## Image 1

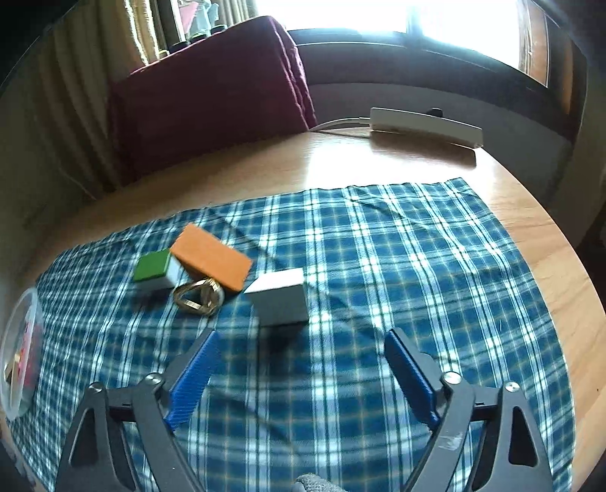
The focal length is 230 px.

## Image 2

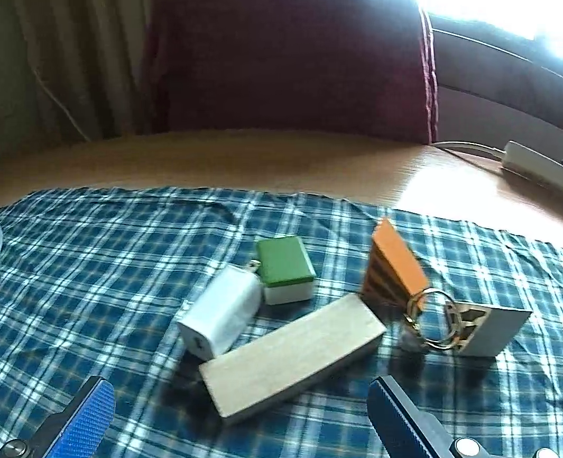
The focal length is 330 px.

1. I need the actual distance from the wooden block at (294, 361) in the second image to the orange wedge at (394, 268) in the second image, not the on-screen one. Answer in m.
The distance separating the wooden block at (294, 361) in the second image and the orange wedge at (394, 268) in the second image is roughly 0.077 metres.
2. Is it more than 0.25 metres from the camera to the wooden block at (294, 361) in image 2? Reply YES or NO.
NO
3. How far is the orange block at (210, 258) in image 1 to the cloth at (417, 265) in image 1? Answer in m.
The straight-line distance between the orange block at (210, 258) in image 1 and the cloth at (417, 265) in image 1 is 0.150 metres.
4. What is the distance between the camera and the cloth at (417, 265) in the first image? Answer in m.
The cloth at (417, 265) in the first image has a depth from the camera of 0.157 metres.
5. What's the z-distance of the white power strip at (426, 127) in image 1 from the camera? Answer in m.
The white power strip at (426, 127) in image 1 is at a depth of 0.270 metres.
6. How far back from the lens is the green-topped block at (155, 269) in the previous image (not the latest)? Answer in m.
From where the picture was taken, the green-topped block at (155, 269) in the previous image (not the latest) is about 0.164 metres away.
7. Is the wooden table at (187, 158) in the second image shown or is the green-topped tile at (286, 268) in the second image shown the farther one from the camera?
Looking at the wooden table at (187, 158) in the second image shown and the green-topped tile at (286, 268) in the second image shown, the one further back is the wooden table.
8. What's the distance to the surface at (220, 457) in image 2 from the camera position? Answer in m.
Relative to the camera, the surface at (220, 457) in image 2 sits at a depth of 0.114 metres.
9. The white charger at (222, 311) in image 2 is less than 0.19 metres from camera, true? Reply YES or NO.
YES
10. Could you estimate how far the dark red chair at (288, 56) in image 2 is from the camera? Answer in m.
The z-distance from the camera to the dark red chair at (288, 56) in image 2 is 0.421 metres.
